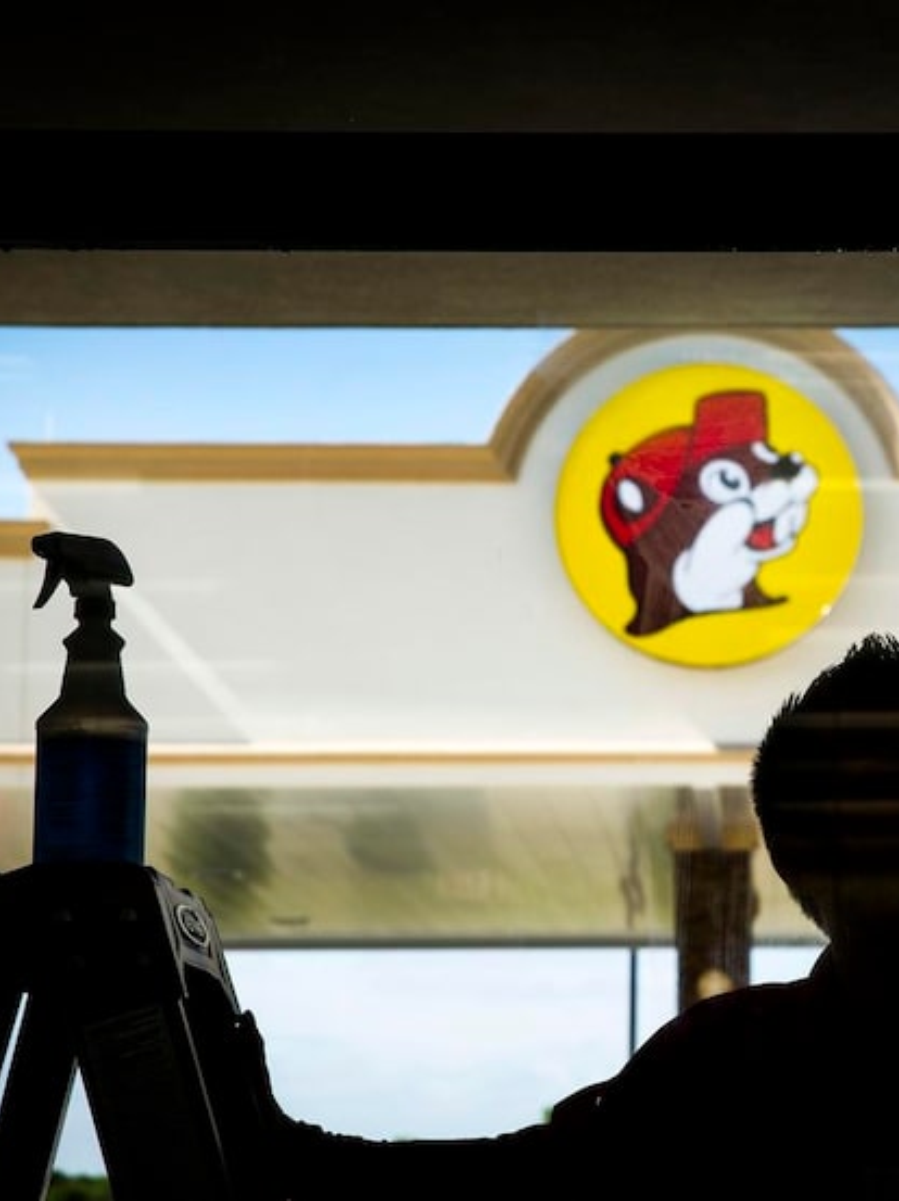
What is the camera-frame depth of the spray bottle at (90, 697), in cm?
151.2
